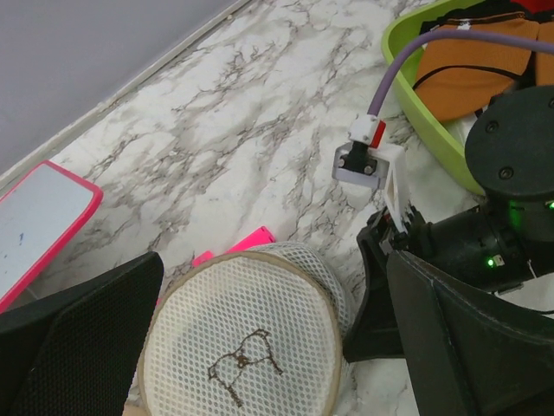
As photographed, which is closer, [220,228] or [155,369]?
[155,369]

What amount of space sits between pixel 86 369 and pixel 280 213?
36.1cm

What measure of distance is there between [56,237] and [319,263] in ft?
0.670

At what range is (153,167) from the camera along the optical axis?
51.5 centimetres

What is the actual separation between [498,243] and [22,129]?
608 mm

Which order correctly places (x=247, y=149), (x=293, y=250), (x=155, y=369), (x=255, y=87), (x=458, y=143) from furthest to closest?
1. (x=255, y=87)
2. (x=247, y=149)
3. (x=458, y=143)
4. (x=293, y=250)
5. (x=155, y=369)

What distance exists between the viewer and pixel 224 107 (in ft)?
1.804

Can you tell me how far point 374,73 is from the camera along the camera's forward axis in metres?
0.539

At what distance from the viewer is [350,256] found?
0.410 meters

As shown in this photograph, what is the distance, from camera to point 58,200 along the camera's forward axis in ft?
1.071

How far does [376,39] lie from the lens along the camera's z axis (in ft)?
1.880

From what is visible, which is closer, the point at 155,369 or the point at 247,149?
the point at 155,369

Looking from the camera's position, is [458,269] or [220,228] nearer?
[458,269]

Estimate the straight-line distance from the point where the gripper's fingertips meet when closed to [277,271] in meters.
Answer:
0.166

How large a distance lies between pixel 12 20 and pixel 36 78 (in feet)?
0.246

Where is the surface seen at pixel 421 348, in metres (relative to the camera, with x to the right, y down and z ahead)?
(0.044, 0.043, 0.110)

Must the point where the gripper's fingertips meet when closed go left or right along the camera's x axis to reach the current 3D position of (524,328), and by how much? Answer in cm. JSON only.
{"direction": "right", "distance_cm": 4.8}

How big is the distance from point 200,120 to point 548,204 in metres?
0.466

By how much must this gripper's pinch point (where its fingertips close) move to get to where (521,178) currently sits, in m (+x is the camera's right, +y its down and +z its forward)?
(0.107, -0.033, 0.009)

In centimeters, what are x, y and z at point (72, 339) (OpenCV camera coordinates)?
(-4.7, 3.0, 8.8)

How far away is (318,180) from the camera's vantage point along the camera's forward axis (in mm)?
465

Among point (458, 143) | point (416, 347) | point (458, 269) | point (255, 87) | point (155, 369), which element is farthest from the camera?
point (255, 87)

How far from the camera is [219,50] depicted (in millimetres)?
615

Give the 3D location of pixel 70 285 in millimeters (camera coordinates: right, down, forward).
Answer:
(-242, 91, 447)

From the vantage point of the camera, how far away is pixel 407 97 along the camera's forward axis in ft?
1.357

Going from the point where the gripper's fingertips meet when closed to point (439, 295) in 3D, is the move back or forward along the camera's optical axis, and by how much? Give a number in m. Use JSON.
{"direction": "back", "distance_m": 0.052}

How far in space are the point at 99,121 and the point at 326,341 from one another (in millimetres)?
478
